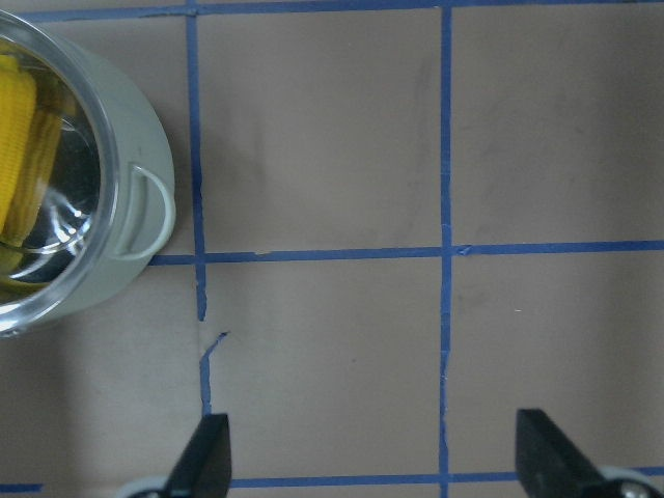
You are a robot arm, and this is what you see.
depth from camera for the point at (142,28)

roughly 45.6 cm

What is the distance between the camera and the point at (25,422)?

roughly 49.2 cm

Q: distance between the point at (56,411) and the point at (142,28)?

roughly 39.1 cm

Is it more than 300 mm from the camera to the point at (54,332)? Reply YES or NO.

YES

